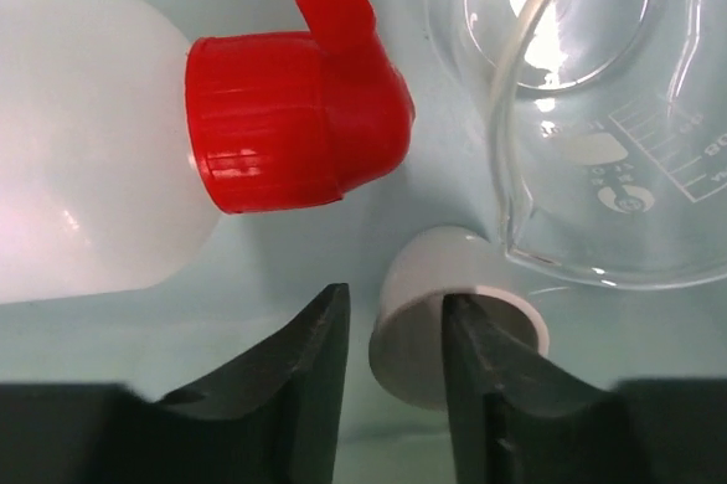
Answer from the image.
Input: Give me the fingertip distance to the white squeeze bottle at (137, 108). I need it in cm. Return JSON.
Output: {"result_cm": 8.2}
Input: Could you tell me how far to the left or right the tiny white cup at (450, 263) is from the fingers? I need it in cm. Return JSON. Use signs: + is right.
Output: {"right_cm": 1.5}
